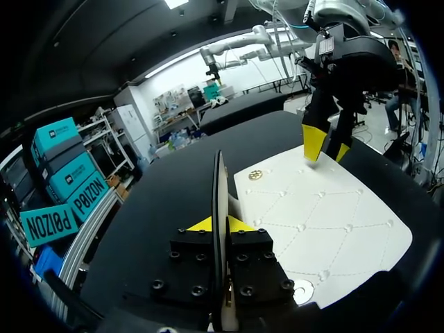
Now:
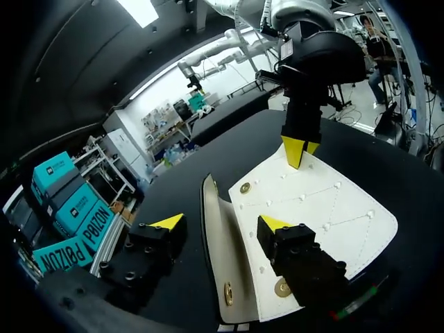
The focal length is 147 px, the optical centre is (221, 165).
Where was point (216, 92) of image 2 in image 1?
[232, 85]
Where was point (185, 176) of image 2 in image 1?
[188, 161]
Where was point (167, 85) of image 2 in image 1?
[185, 70]
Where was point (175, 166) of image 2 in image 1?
[179, 150]
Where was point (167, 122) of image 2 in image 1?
[178, 106]
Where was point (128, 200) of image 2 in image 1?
[126, 177]
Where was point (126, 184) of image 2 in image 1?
[126, 161]
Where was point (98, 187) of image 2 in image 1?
[98, 159]
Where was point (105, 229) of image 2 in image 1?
[97, 202]
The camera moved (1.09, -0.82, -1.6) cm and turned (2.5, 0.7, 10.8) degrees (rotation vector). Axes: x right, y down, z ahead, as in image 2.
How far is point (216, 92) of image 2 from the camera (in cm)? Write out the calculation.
In image 1: (232, 85)
Lens distortion: too large to triangulate
Depth ≈ 420.8 cm
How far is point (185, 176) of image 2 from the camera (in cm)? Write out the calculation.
In image 1: (188, 161)
Lens distortion: small
With the camera's turn undone = (188, 161) rotated by (-2.5, -0.7, -10.8) degrees = (187, 174)
Shift in x = 187 - 185 = 2 px, too small to triangulate
Depth ≈ 51.1 cm
